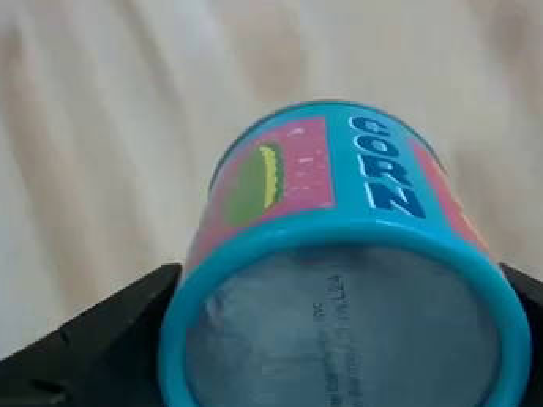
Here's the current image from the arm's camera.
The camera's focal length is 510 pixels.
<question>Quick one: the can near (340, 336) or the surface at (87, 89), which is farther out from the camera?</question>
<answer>The surface at (87, 89).</answer>
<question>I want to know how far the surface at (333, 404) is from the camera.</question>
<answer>9.8 centimetres.</answer>
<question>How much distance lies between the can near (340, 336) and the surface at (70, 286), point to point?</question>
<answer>28.6 centimetres.</answer>
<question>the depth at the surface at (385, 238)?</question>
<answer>7.8 centimetres.</answer>
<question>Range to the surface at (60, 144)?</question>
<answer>35.5 centimetres.</answer>
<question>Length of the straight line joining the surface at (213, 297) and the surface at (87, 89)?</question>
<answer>30.4 centimetres.</answer>
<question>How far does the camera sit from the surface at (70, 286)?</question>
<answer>34.0 centimetres.</answer>
